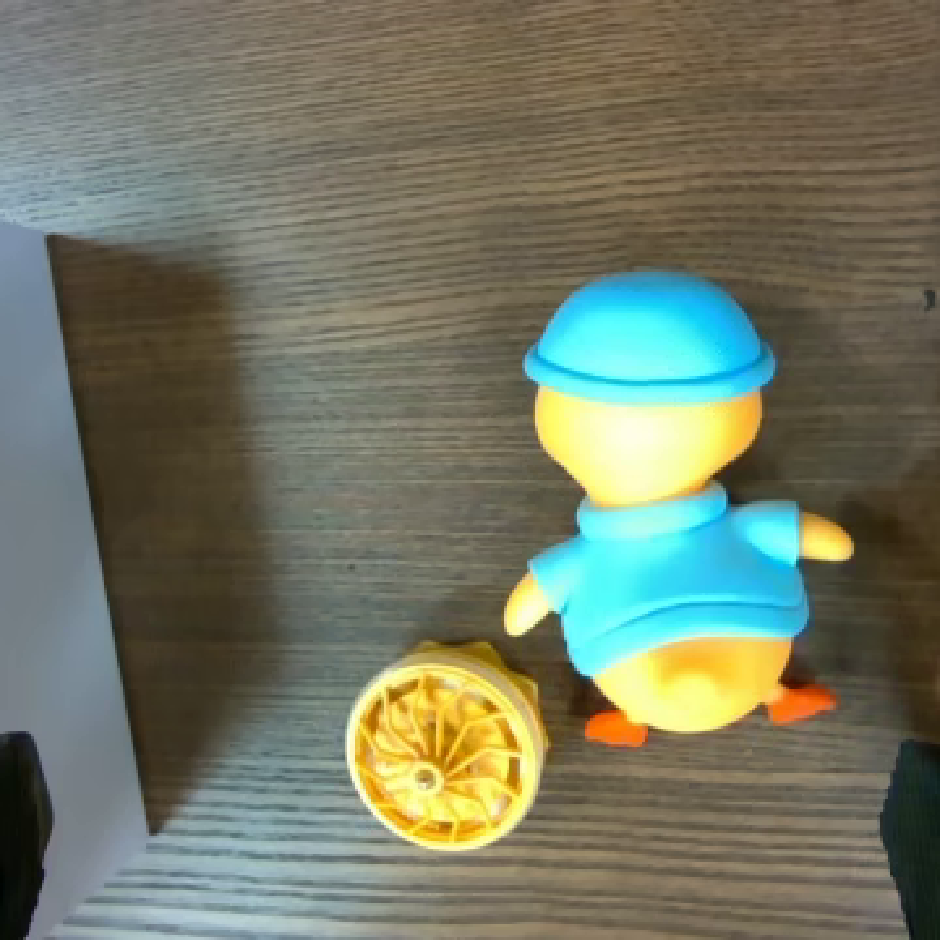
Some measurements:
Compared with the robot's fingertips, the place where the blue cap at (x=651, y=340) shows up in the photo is higher.
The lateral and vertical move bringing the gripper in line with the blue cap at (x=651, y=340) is 3.6 centimetres right and 2.3 centimetres up.
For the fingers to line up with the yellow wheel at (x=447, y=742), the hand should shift 0.7 centimetres left.
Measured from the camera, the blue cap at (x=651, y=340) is 17.4 centimetres away.
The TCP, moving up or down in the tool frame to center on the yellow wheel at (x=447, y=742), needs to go 8.0 centimetres down.
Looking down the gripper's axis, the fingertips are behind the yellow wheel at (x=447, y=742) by 9.3 centimetres.
